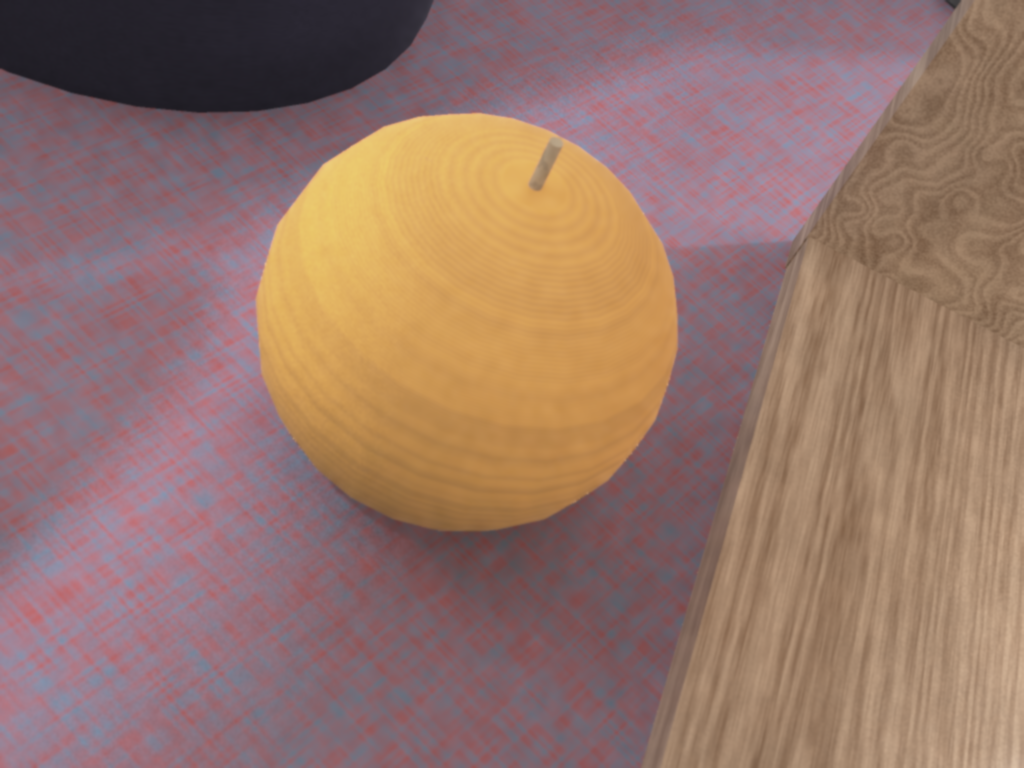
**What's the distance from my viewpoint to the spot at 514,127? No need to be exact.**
25 centimeters

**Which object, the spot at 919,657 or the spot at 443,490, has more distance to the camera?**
the spot at 919,657

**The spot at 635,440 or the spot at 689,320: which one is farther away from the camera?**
the spot at 689,320

